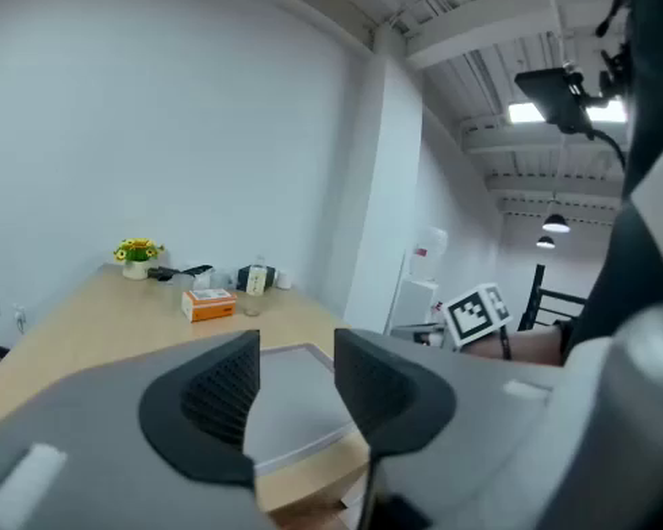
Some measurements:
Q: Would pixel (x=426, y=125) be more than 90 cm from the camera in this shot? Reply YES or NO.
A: YES.
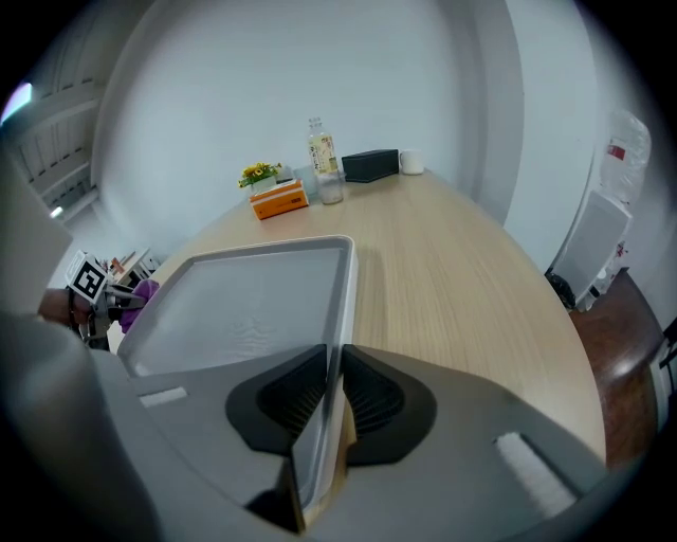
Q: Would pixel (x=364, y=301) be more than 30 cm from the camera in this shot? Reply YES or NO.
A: NO.
